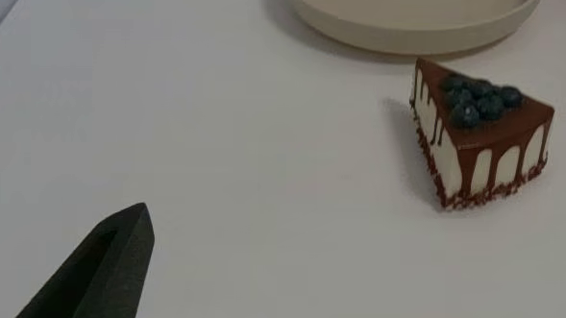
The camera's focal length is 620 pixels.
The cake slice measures 3.0 inches across.
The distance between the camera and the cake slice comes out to 12.8 inches.
